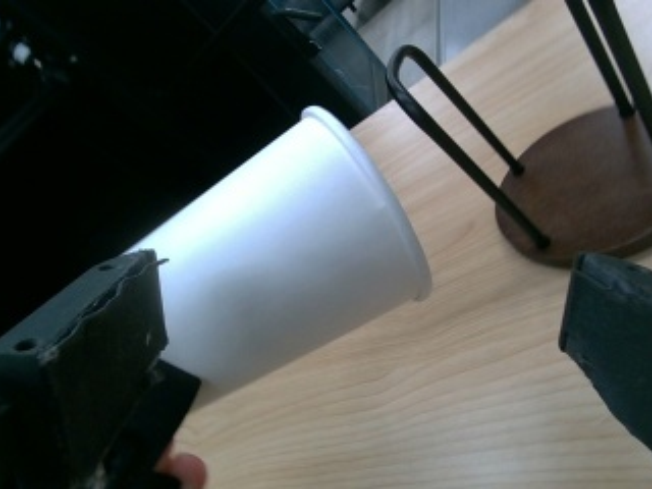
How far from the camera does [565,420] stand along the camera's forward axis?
194 mm

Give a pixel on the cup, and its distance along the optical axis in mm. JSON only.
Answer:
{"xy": [290, 267], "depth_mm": 122}

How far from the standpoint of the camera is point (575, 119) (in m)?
0.274

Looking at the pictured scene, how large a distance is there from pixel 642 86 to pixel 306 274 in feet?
0.518

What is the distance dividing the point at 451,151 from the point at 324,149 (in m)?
0.099

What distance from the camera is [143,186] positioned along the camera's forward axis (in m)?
1.336

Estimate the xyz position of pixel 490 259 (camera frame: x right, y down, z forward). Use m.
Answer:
(0.102, 0.009, 0.276)

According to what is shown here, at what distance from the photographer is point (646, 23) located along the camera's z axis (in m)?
0.296

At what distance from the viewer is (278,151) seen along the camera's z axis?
13.3 centimetres

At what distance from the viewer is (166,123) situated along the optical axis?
136.7cm

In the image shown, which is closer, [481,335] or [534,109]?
[481,335]

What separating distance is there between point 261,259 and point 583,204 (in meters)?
0.194

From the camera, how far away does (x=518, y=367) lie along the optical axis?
223 mm

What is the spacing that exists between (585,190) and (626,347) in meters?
0.198

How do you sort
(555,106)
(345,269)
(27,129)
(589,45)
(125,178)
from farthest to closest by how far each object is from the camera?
(125,178) > (27,129) > (555,106) > (589,45) > (345,269)

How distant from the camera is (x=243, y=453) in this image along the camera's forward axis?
339mm

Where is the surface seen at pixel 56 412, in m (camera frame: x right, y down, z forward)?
(-0.036, 0.023, 0.059)

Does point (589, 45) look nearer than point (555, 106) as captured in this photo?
Yes
